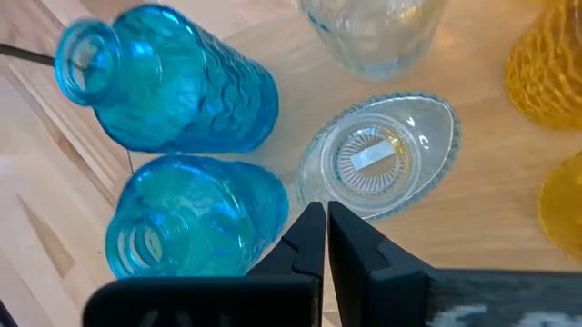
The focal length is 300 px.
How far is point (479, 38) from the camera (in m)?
0.16
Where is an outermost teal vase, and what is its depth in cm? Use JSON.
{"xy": [180, 95], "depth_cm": 11.4}
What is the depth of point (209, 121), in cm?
12.8
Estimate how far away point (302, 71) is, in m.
0.19
